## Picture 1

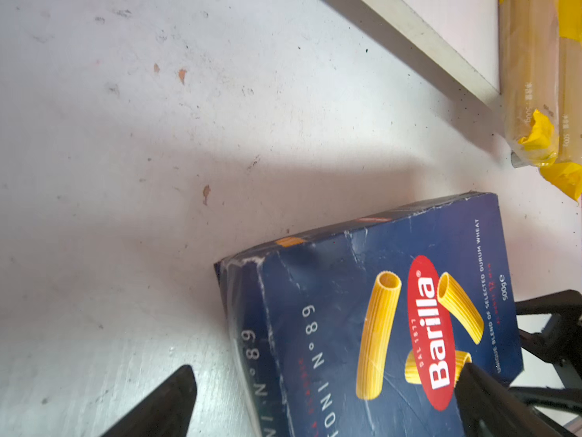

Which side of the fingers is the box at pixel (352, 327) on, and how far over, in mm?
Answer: right: 14 mm
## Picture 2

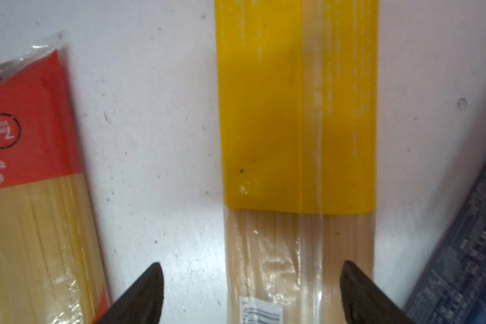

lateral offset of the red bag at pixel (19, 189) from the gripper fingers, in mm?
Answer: left: 141 mm
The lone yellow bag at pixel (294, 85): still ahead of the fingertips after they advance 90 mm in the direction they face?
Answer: no
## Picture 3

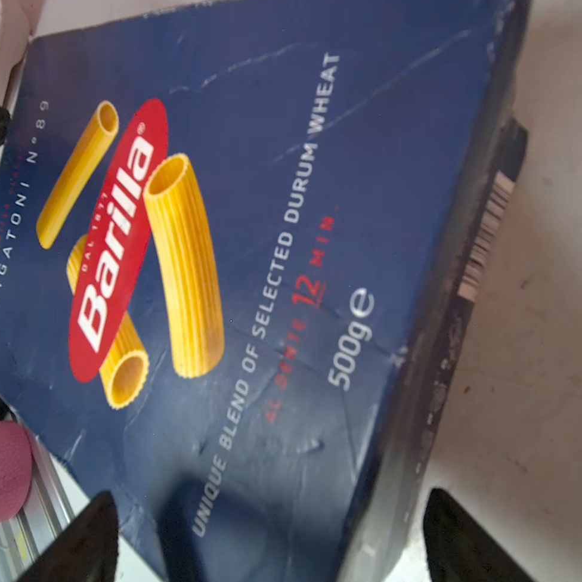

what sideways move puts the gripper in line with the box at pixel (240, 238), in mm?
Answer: left: 4 mm
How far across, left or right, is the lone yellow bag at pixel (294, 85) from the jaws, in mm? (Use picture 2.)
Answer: right: 24 mm
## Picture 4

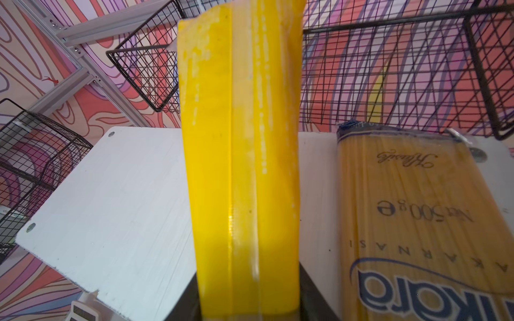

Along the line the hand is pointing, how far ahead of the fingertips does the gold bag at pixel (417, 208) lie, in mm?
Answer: about 22 mm
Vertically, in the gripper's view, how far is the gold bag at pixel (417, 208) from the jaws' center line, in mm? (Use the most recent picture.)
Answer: up: 14 mm
